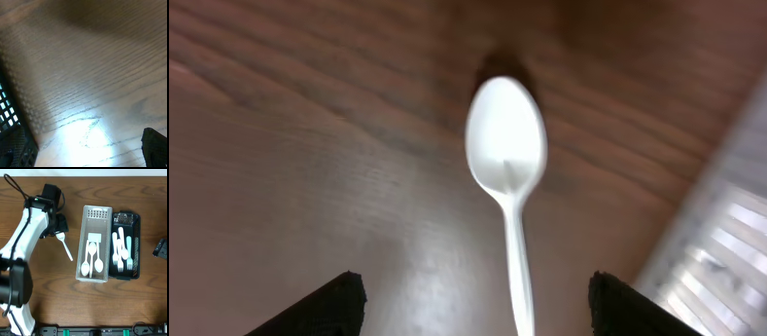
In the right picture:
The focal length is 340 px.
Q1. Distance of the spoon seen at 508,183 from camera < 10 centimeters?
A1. no

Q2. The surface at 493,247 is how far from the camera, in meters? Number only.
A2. 0.190

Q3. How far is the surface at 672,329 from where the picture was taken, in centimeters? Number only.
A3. 6.1

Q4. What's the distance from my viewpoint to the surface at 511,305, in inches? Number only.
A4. 7.9

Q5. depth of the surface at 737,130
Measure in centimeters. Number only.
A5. 17.3

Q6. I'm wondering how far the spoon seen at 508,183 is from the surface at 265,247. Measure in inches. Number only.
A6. 5.5

